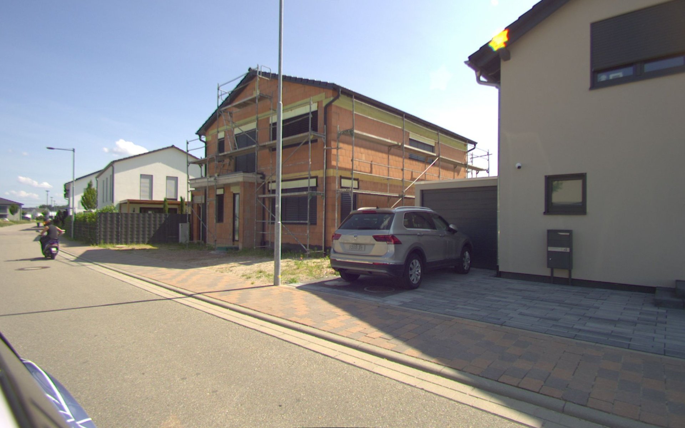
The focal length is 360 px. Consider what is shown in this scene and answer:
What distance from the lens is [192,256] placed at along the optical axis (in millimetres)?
14351

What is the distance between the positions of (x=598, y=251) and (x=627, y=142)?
2185mm

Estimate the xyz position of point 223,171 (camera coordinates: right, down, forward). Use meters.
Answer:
(-5.63, -1.98, 17.67)

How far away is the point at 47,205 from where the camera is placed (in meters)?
53.1

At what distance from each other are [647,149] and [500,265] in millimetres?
4199

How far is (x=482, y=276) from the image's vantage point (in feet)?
28.9

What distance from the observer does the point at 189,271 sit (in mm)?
9888

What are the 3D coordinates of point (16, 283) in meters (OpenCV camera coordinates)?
(-7.72, 1.66, 8.58)

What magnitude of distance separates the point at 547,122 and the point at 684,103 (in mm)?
2221

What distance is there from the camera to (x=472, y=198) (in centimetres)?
1035

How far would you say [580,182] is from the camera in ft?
25.6

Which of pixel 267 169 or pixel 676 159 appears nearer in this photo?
pixel 676 159

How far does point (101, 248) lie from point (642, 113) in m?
22.4

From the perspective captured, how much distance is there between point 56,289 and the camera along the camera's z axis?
7774 millimetres

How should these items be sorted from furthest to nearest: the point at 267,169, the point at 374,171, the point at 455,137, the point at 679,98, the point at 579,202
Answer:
the point at 455,137, the point at 374,171, the point at 267,169, the point at 579,202, the point at 679,98

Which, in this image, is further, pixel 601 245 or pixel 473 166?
pixel 473 166

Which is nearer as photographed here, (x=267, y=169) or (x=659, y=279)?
(x=659, y=279)

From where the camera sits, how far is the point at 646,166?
687 centimetres

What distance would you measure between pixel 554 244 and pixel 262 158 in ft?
37.9

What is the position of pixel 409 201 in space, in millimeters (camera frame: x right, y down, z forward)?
(3347, -497, 16428)

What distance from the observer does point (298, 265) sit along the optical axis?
10.3 meters

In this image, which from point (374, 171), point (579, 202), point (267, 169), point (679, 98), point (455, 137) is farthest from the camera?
point (455, 137)

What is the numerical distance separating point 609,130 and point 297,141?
908cm
